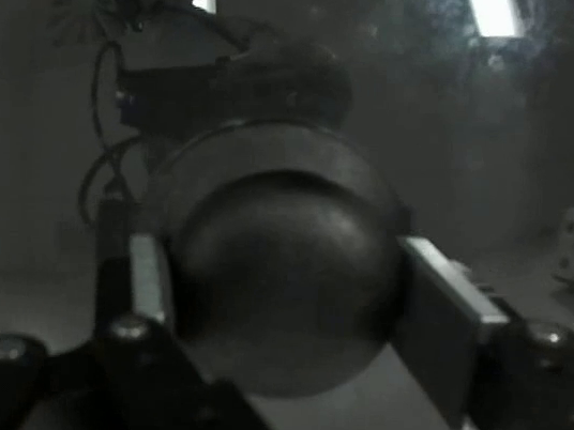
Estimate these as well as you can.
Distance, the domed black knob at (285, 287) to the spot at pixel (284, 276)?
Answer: 0.2 cm
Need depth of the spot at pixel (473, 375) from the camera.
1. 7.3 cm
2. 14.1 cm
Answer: 2.
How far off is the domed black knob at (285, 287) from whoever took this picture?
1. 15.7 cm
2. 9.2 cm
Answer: 1.
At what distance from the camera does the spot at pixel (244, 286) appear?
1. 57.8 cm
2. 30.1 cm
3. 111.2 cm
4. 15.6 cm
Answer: 4.
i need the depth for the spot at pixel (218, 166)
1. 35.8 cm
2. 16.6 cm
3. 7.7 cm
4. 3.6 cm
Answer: 2.
